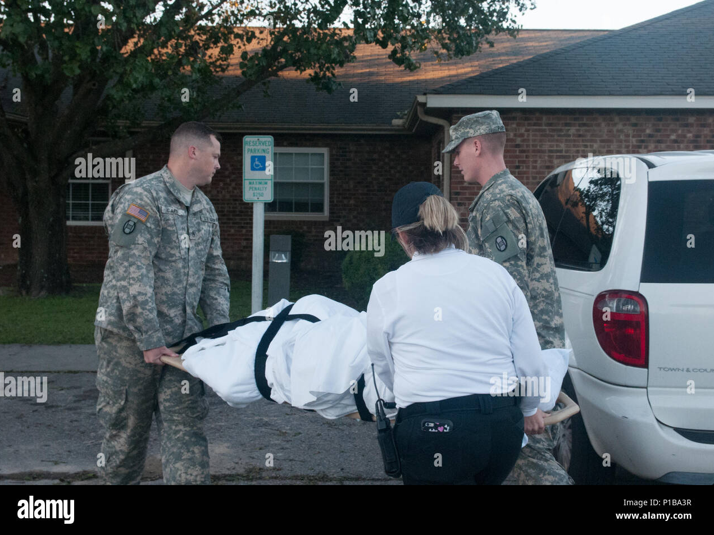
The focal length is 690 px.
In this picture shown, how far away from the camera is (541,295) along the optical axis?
11.2 feet

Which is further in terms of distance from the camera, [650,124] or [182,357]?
[650,124]

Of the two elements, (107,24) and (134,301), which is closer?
(134,301)

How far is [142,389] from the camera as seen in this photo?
3.48 meters

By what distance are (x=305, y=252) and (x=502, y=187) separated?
508 inches

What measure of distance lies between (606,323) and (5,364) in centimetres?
636

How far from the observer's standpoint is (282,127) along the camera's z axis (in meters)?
15.6

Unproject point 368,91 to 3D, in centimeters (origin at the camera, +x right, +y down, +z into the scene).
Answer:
(29, -429, 1688)

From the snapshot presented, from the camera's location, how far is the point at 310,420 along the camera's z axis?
19.4ft

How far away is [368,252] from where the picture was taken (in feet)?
34.6

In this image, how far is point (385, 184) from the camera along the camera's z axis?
1607cm

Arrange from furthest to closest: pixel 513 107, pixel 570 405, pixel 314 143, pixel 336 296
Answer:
pixel 314 143 → pixel 336 296 → pixel 513 107 → pixel 570 405

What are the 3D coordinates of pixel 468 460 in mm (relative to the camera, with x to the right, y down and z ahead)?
(388, 671, 2412)

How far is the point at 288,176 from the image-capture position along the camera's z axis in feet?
53.4

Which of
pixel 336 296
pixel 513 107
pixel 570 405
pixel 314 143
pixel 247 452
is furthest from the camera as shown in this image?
pixel 314 143

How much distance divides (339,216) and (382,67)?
4.66 m

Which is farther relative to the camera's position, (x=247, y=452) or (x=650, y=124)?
(x=650, y=124)

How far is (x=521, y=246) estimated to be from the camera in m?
3.29

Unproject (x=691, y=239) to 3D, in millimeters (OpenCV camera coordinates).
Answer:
(1654, -136, 3442)

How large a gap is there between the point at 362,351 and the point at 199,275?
1164mm

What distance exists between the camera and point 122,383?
3.46 m

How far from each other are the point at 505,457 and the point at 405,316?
64 centimetres

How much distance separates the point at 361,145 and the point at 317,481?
40.1ft
